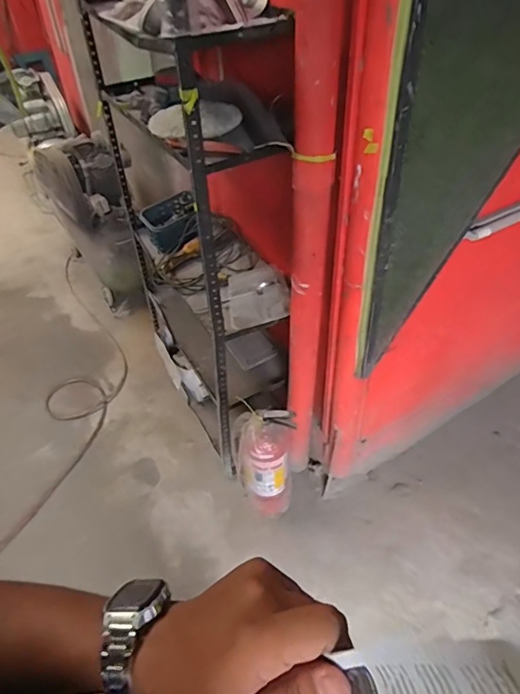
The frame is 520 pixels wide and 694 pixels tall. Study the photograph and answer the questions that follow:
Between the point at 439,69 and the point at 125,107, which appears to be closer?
the point at 439,69

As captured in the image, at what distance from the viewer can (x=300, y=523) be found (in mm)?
1693

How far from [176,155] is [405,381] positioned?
1059 mm

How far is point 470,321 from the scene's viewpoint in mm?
1627

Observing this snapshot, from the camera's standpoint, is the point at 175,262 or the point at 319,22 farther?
the point at 175,262

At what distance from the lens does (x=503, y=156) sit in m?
1.050

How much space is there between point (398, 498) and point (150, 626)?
155.1 cm

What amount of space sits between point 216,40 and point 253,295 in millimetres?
715

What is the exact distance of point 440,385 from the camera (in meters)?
1.676

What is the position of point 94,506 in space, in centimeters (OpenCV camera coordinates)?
(-61.5, 58.5, 176.6)

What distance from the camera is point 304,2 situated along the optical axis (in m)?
0.783

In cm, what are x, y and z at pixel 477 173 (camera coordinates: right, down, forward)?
(48.7, -39.0, 103.7)

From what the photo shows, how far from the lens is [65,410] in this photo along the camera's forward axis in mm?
2038

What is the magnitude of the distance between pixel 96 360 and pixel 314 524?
1250mm

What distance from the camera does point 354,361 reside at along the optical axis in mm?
1325

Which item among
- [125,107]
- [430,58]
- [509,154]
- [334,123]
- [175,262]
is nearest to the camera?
[430,58]

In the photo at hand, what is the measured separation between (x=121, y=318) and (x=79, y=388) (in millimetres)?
526

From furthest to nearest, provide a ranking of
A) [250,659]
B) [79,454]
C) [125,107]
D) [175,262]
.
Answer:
[79,454]
[175,262]
[125,107]
[250,659]

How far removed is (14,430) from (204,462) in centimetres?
84.8

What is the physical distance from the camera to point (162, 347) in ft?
6.785

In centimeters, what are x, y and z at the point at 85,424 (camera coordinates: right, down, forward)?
(-73.6, 32.3, 199.2)

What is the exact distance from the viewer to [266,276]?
1.431 m
